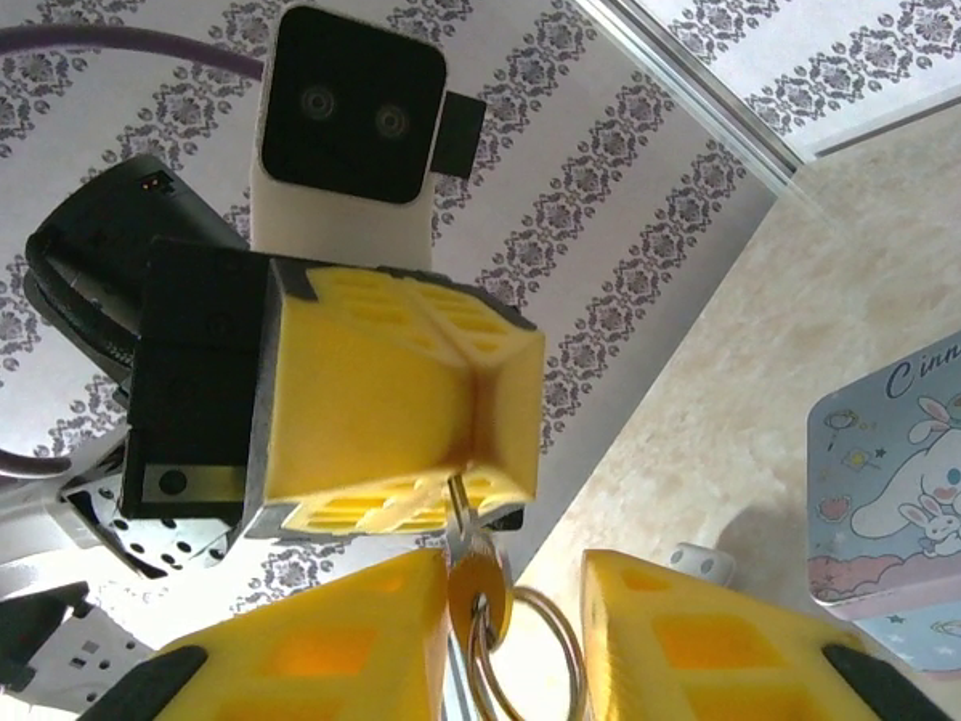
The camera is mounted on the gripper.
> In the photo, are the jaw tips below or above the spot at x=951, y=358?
below
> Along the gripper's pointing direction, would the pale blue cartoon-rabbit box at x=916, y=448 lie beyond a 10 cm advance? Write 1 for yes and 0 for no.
1
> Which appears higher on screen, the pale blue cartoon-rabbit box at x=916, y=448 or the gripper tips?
the pale blue cartoon-rabbit box at x=916, y=448
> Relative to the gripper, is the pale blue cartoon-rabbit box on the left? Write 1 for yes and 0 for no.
0
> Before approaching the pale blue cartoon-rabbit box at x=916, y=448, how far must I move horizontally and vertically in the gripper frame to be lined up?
18.3 cm right, 9.9 cm down
